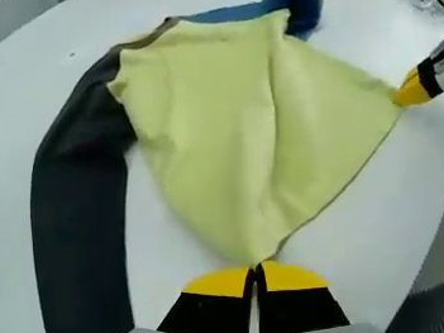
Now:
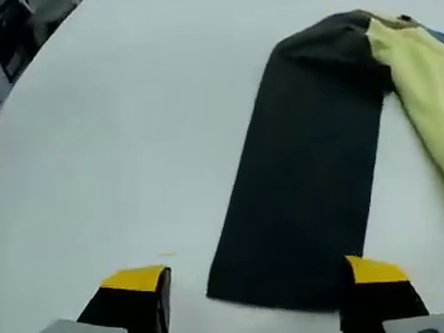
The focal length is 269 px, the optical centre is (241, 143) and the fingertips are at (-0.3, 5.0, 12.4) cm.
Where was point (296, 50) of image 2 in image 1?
[55, 147]
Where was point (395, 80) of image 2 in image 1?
[132, 124]
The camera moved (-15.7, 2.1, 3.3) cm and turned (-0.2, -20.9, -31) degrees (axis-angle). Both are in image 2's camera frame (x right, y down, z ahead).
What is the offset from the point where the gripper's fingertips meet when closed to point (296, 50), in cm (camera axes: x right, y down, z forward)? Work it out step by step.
In image 1: (55, 147)
Lens distortion: too large to triangulate
Estimated depth ≈ 28.6 cm
Right of the camera ≈ 6.2 cm
Down from the camera ≈ -10.6 cm
Offset = (right, down, depth) - fingertips = (6.2, -10.6, 28.6) - (-0.3, 5.0, 12.4) = (6.5, -15.6, 16.2) cm
Would closing now pinch that exact spot? no
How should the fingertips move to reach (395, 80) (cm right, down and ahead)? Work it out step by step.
In image 1: (132, 124)
Lens distortion: too large to triangulate
Estimated depth ≈ 25.2 cm
Right of the camera ≈ 16.7 cm
Down from the camera ≈ -6.9 cm
Offset = (right, down, depth) - fingertips = (16.7, -6.9, 25.2) - (-0.3, 5.0, 12.4) = (17.0, -11.9, 12.8) cm
Would closing now pinch that exact spot? no
